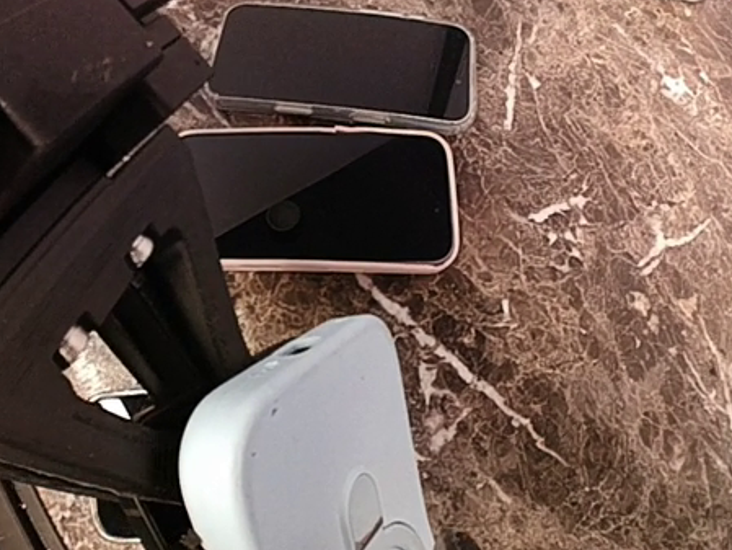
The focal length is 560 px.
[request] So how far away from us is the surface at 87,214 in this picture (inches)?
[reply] It's 2.9 inches away.
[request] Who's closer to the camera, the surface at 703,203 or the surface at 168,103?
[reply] The surface at 168,103, I think.
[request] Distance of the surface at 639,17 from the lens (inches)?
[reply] I'd say 13.5 inches.
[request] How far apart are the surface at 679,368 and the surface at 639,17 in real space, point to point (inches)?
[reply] ~9.6 inches
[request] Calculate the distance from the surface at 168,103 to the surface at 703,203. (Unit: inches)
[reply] roughly 13.3 inches
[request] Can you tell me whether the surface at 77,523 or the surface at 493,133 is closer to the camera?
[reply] That would be the surface at 77,523.
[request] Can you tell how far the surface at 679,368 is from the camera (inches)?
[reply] Maybe 11.1 inches.
